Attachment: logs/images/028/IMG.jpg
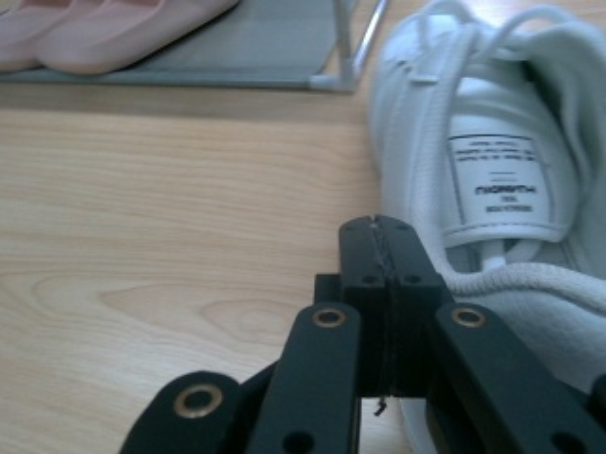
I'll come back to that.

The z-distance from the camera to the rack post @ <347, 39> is 0.284 m.
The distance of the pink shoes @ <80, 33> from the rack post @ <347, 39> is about 0.247 m.
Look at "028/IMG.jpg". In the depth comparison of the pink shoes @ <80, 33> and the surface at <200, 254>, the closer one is the surface at <200, 254>.
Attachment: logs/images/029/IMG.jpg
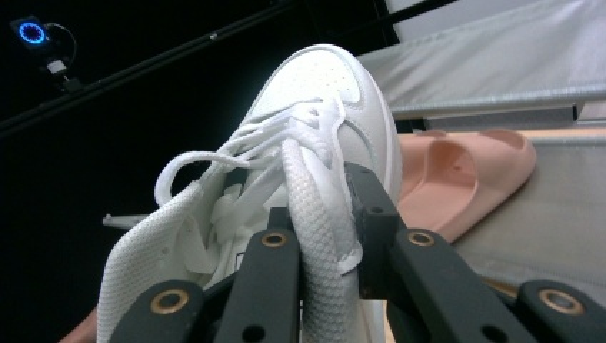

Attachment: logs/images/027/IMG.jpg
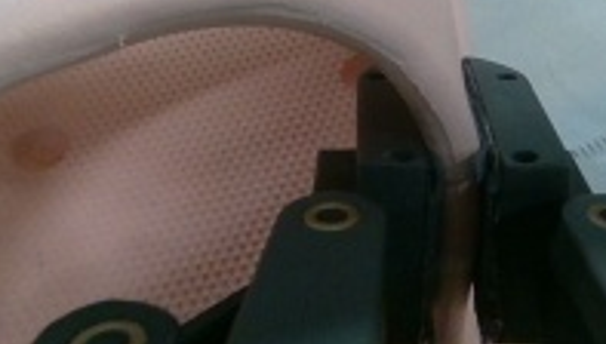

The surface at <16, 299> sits 0.120 m from the camera.
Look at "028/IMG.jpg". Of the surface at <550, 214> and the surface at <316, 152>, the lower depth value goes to the surface at <550, 214>.
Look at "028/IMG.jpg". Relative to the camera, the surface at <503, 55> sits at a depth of 0.167 m.
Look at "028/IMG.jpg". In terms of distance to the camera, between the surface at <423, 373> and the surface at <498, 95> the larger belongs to the surface at <498, 95>.
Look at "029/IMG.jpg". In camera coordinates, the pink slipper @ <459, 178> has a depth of 0.402 m.
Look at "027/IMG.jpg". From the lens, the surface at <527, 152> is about 0.080 m away.
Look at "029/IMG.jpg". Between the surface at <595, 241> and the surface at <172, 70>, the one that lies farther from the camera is the surface at <172, 70>.
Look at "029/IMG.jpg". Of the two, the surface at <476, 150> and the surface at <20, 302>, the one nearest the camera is the surface at <476, 150>.
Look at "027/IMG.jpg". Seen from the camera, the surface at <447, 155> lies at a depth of 0.086 m.
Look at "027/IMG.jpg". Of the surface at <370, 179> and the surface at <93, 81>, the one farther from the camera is the surface at <93, 81>.
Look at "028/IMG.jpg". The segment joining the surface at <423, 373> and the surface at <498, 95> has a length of 0.134 m.
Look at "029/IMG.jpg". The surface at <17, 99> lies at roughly 0.921 m from the camera.
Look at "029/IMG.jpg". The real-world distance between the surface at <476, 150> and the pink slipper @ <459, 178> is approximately 0.048 m.
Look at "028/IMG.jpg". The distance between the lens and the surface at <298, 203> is 0.242 m.
